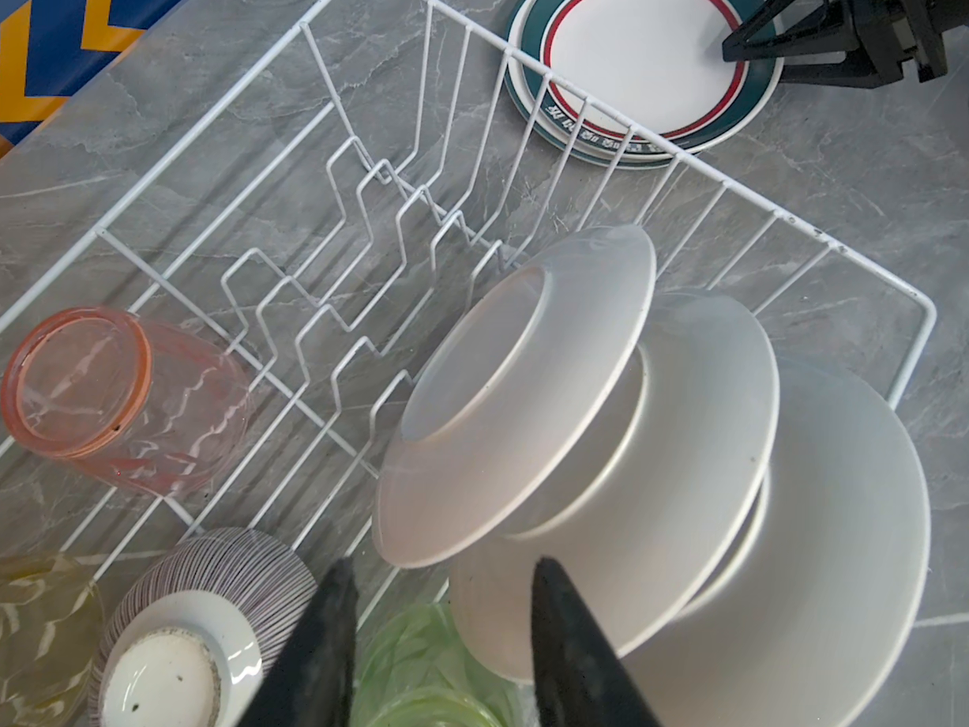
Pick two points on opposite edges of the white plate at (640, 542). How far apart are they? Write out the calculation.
Actual size ≈ 14.9 cm
Opposite edges: (500, 674), (763, 332)
Size in pixels = √((763 − 500)² + (674 − 332)²) = 431 px
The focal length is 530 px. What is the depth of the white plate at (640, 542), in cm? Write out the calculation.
Distance from the camera = focal length × actual size / size in pixels = 530 × 14.9 / 431 = 18.3 cm
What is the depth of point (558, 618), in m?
0.077
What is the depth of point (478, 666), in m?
0.196
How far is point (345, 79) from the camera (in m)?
0.417
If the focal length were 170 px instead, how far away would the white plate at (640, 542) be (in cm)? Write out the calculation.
Distance from the camera = focal length × actual size / size in pixels = 170 × 14.9 / 431 = 5.9 cm
